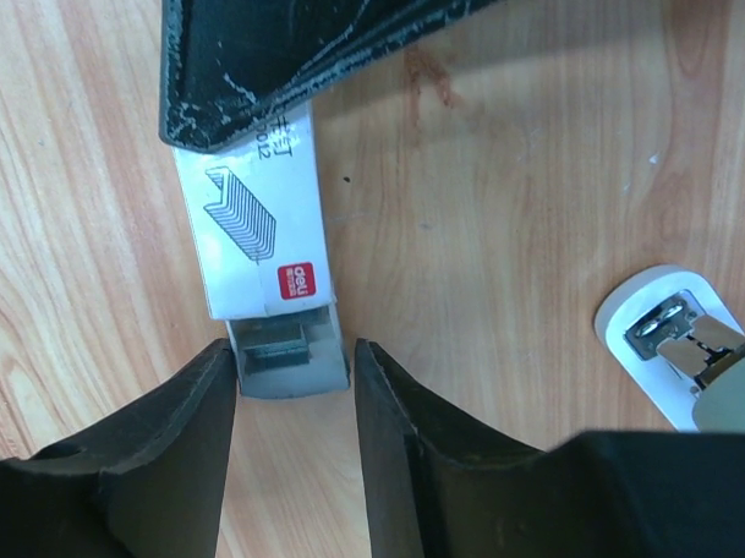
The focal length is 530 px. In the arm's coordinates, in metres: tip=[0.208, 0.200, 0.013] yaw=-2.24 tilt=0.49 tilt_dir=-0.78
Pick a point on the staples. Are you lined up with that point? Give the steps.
Staples: pixel (275, 344)
Where the gripper would land: (274, 354)
Gap right in the image ~ 0.000 m
Gap up in the image ~ 0.008 m
Image right, in the arm's axes = (cos(yaw), sin(yaw)) = (cos(-2.24), sin(-2.24)) = (-0.620, -0.784)
Image up, in the arm's axes = (-sin(yaw), cos(yaw)) = (0.784, -0.620)
Move = gap right * image right + gap up * image up = 0.000 * (-0.620, -0.784) + 0.008 * (0.784, -0.620) = (0.006, -0.005) m
Target = tip + move = (0.208, 0.200) + (0.006, -0.005) = (0.214, 0.195) m
Distance to move = sqrt(0.006**2 + (-0.005)**2) = 0.008 m
Lined up (within 0.02 m)? 0.008 < 0.02, so yes
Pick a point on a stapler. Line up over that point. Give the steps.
Stapler: pixel (663, 337)
Where the gripper would land: (274, 354)
Gap right in the image ~ 0.106 m
Gap up in the image ~ 0.006 m
Image right, in the arm's axes = (cos(yaw), sin(yaw)) = (cos(-2.24), sin(-2.24)) = (-0.620, -0.784)
Image up, in the arm's axes = (-sin(yaw), cos(yaw)) = (0.784, -0.620)
Move = gap right * image right + gap up * image up = 0.106 * (-0.620, -0.784) + 0.006 * (0.784, -0.620) = (-0.061, -0.087) m
Target = tip + move = (0.208, 0.200) + (-0.061, -0.087) = (0.147, 0.113) m
Distance to move = sqrt((-0.061)**2 + (-0.087)**2) = 0.106 m
Lined up before the move (within 0.02 m)? 0.106 >= 0.02, so no
